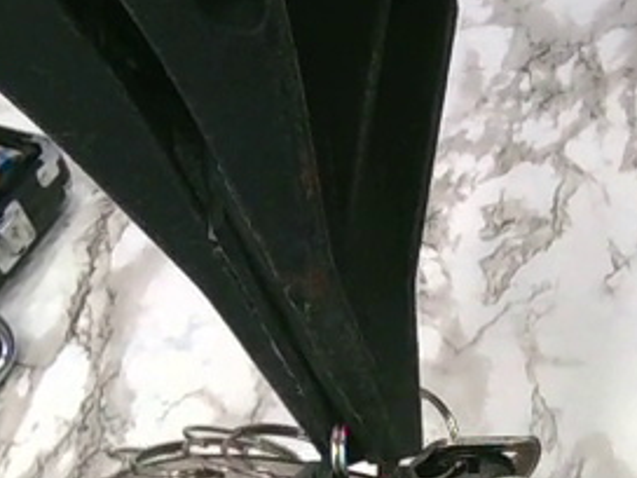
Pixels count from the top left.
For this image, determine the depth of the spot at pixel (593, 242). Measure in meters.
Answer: 0.453
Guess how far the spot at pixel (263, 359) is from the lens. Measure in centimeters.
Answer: 13.6
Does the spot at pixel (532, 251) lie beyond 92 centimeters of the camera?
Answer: No
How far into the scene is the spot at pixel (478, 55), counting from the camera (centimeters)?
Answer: 56.2
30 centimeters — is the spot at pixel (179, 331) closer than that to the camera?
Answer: No
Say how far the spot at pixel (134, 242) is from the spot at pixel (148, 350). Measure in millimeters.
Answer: 71
